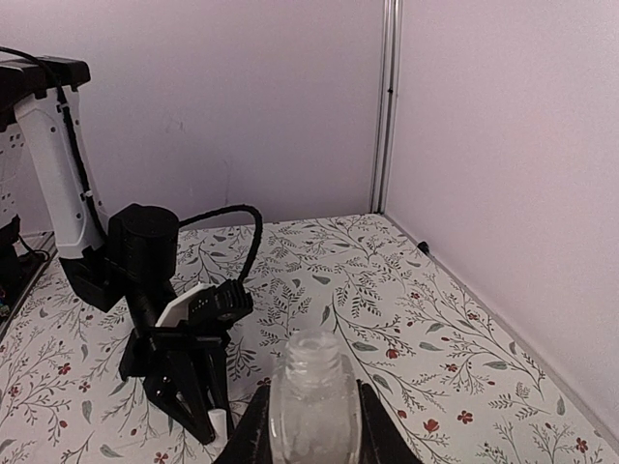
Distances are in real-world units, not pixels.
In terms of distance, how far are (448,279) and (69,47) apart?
0.84 metres

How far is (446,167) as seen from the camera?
54.6 cm

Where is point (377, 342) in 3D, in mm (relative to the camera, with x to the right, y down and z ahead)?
(81, 136, 380)

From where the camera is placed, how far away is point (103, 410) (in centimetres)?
25.8

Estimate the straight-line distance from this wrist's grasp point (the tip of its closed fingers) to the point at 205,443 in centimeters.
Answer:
18.8

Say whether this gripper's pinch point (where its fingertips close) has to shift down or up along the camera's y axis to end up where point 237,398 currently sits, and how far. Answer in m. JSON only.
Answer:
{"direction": "down", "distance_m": 0.119}

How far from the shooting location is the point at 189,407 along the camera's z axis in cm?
22.6

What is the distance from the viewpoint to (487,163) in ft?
1.47

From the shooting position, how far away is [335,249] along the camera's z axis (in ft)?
1.92

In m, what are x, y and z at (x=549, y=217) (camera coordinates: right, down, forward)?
(0.306, -0.017, 0.346)

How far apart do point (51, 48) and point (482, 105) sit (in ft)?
2.65

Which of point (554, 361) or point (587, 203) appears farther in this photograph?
point (554, 361)

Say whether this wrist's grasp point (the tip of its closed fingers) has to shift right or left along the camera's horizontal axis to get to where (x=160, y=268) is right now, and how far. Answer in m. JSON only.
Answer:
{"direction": "left", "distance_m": 0.144}

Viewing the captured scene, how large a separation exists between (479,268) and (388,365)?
24.8 centimetres

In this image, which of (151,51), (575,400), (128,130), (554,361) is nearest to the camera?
(575,400)

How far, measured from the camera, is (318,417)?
0.06 m

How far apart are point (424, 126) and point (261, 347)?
493 millimetres

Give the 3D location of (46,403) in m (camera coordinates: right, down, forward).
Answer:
(-0.289, 0.190, 0.245)

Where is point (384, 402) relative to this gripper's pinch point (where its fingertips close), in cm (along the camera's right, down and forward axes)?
(7.4, 12.4, 20.7)

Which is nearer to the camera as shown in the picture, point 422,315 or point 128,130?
point 422,315

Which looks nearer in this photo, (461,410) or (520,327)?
(461,410)

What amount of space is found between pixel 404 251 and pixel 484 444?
0.38 metres

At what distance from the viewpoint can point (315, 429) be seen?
2.40 inches

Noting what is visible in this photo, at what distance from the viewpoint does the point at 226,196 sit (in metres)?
0.69

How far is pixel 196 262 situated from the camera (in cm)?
53.0

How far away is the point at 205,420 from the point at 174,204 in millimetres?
538

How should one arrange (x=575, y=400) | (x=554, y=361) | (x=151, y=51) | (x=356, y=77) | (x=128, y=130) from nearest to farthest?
(x=575, y=400) < (x=554, y=361) < (x=151, y=51) < (x=128, y=130) < (x=356, y=77)
